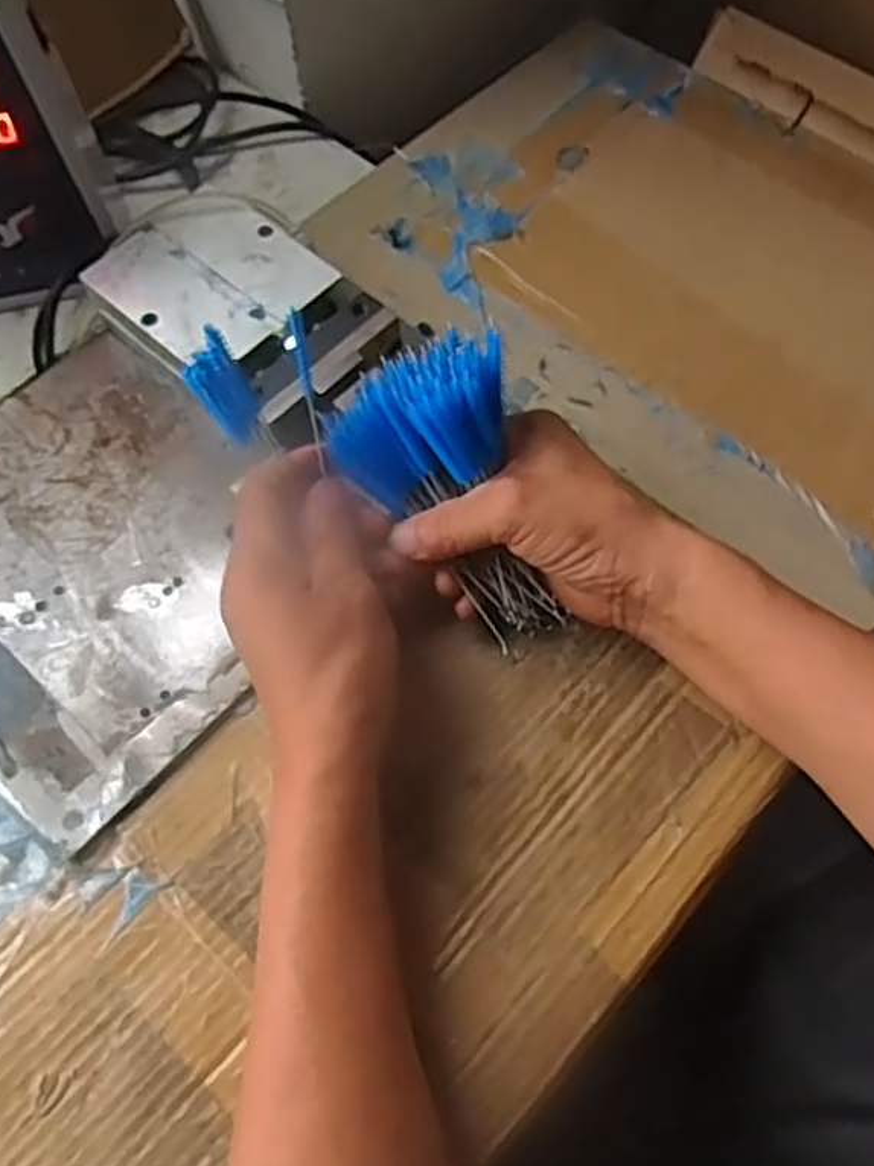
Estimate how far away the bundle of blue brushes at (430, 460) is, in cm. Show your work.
Edge pixels: (432, 339), (508, 653)
True size ≈ 14.7 cm
Size in pixels = √((508 − 432)² + (653 − 339)²) = 323 px
Focal length ≈ 910 px
Distance from the camera = focal length × true size / size in pixels = 910 × 14.7 / 323 = 41.4 cm
